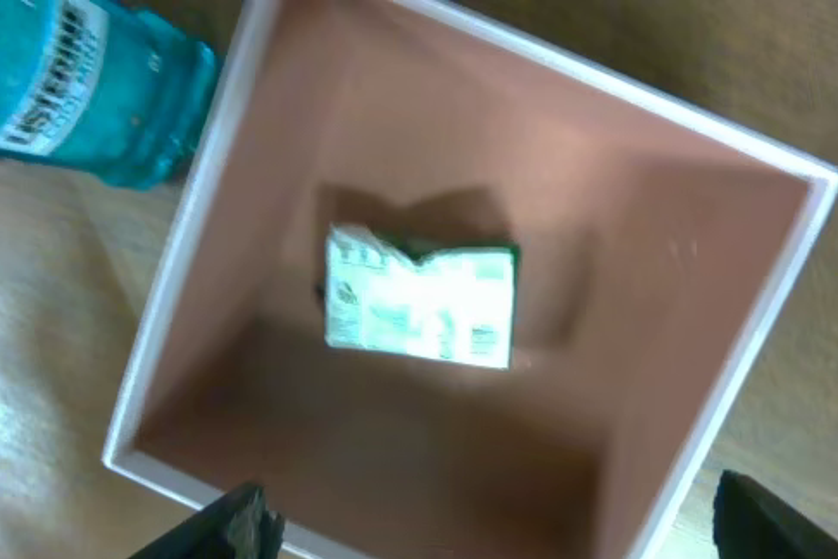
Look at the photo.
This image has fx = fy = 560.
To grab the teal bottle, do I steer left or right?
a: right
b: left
b
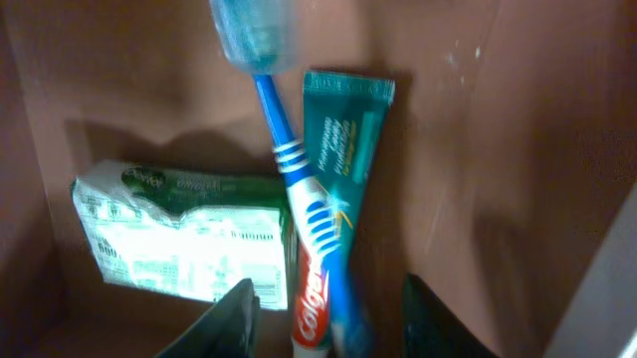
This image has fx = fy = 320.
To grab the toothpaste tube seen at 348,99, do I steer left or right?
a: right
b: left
a
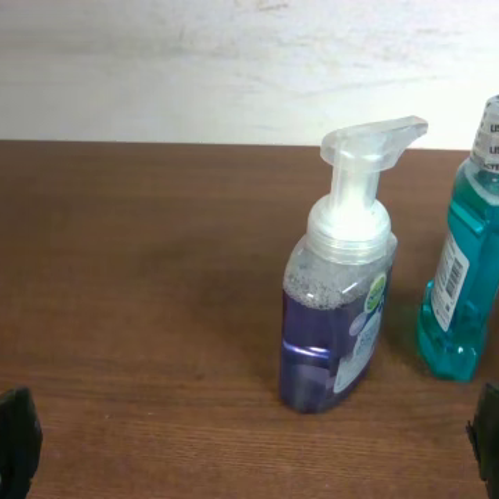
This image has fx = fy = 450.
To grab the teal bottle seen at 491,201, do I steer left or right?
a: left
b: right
b
